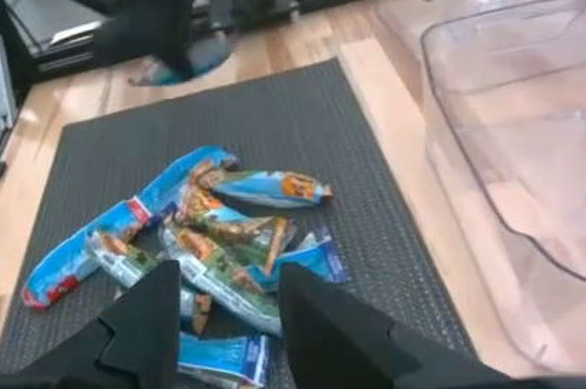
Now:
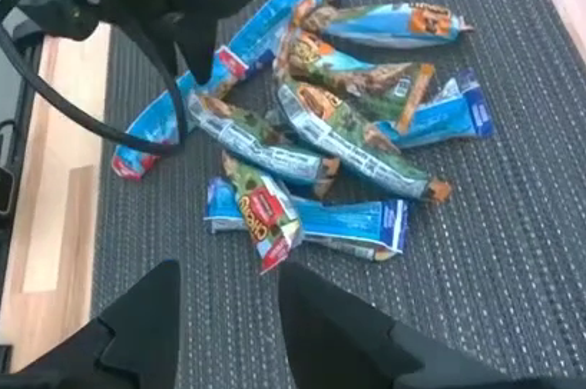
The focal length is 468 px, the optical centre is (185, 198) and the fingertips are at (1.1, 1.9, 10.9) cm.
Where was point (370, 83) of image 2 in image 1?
[241, 232]
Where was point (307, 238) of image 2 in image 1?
[180, 369]
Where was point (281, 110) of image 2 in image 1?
[166, 251]
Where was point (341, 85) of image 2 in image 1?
[220, 233]
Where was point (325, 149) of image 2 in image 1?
[200, 287]
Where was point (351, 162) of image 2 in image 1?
[220, 299]
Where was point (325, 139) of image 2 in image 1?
[200, 278]
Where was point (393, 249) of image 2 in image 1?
[255, 383]
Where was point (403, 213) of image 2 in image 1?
[266, 349]
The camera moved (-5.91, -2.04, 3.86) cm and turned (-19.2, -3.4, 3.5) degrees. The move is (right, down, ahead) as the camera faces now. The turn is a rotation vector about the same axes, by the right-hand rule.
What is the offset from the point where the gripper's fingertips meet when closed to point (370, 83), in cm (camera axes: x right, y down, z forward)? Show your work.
Same point in image 1: (241, 232)
Lens distortion: small
With the camera's turn undone = (241, 232) rotated by (19.2, 3.4, -3.5) degrees = (269, 67)
Disparity in x = 269 - 370 = -101 px
Pixels from centre = 269 - 185 = 84 px
Depth = (focal length · move right - pixels from centre · move ahead) / disparity = (468 · (-5.91) - 84 · 3.86) / (-101) = (-2765.88 - 324.24) / (-101) = -3090.12 / (-101) = 30.6 cm
Right of the camera = (x - centre x) · depth / focal length = (370 - 185) · 30.6 / 468 = 12.1 cm
Down from the camera = (y - centre y) · depth / focal length = (83 - 198) · 30.6 / 468 = -7.5 cm
From the fingertips = (right, down, depth) - fingertips = (12.1, -7.5, 30.6) - (1.1, 1.9, 10.9) = (11.0, -9.4, 19.7) cm
Between the fingers? no
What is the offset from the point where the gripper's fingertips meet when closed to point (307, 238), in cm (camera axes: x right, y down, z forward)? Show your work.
Same point in image 1: (180, 369)
Lens distortion: small
With the camera's turn undone = (180, 369) rotated by (19.2, 3.4, -3.5) degrees = (213, 204)
Disparity in x = 213 - 307 = -94 px
Pixels from centre = 213 - 185 = 28 px
Depth = (focal length · move right - pixels from centre · move ahead) / disparity = (468 · (-5.91) - 28 · 3.86) / (-94) = (-2765.88 - 108.08) / (-94) = -2873.96 / (-94) = 30.6 cm
Right of the camera = (x - centre x) · depth / focal length = (307 - 185) · 30.6 / 468 = 8.0 cm
Down from the camera = (y - centre y) · depth / focal length = (238 - 198) · 30.6 / 468 = 2.6 cm
From the fingertips = (right, down, depth) - fingertips = (8.0, 2.6, 30.6) - (1.1, 1.9, 10.9) = (6.9, 0.7, 19.7) cm
Between the fingers? no
